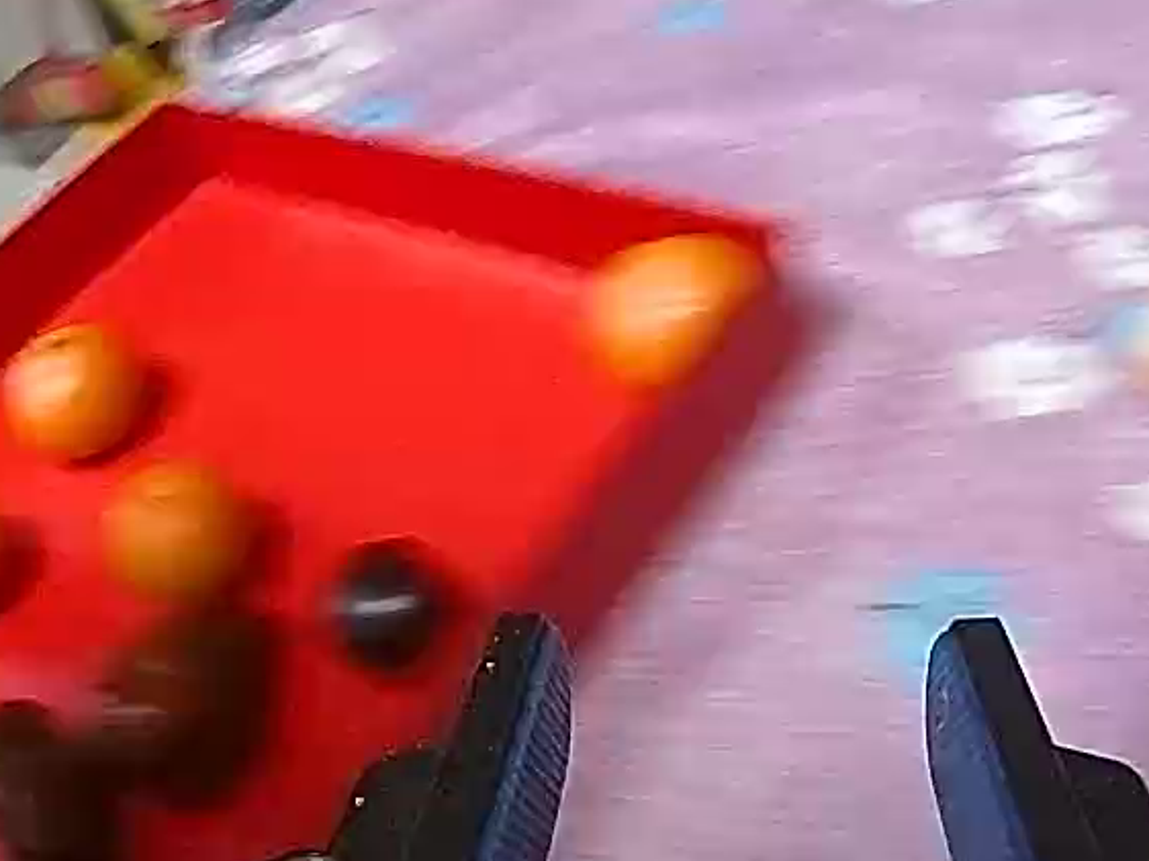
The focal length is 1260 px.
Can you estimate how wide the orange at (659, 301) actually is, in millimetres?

about 35 millimetres

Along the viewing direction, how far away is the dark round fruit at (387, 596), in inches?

about 8.9 inches

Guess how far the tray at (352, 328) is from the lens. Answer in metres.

about 0.317 metres

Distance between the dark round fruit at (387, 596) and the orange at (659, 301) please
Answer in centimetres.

about 8.1 centimetres

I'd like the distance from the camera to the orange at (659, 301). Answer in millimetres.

about 257 millimetres

